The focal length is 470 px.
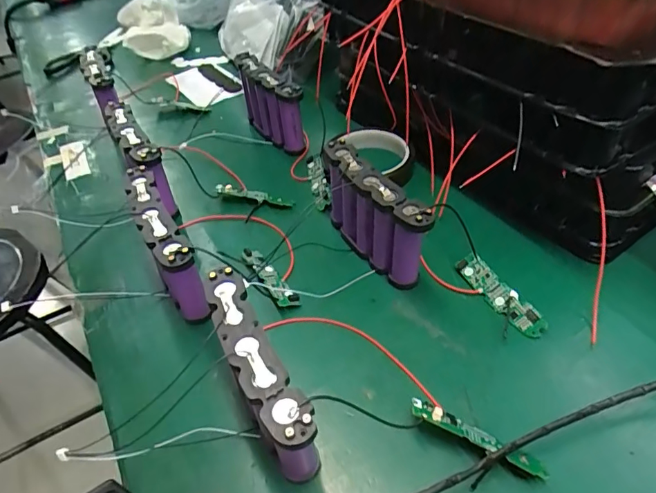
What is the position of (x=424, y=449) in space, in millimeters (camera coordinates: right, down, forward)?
(60, 124, 287)

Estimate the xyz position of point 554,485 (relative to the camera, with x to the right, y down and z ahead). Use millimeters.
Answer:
(128, 136, 265)

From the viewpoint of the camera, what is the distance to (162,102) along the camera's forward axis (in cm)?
63.3

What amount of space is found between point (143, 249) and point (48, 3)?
3.436 ft

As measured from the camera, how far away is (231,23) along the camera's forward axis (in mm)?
603

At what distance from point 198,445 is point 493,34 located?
33.4 centimetres

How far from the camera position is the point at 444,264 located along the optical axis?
1.249 feet

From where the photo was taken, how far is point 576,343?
12.82 inches

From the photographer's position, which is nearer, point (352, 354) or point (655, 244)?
point (352, 354)

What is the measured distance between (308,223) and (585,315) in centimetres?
24.3

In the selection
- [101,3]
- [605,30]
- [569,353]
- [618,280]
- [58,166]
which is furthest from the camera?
[101,3]

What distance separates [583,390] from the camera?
0.301 metres

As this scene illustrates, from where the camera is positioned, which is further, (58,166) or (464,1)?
(58,166)

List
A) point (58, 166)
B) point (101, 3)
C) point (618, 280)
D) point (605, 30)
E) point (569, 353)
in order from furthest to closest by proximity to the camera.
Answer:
point (101, 3) > point (58, 166) > point (618, 280) > point (569, 353) > point (605, 30)

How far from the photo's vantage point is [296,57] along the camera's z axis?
0.592m

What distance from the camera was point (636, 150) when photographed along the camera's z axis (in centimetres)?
32.2

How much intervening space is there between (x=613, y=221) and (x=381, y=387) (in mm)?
219

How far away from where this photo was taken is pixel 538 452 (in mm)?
279

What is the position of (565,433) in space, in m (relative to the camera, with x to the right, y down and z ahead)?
(0.146, 0.115, 0.286)

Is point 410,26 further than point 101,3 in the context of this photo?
No

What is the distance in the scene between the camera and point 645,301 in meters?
0.350

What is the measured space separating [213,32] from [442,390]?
734 mm

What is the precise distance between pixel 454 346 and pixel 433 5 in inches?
10.15
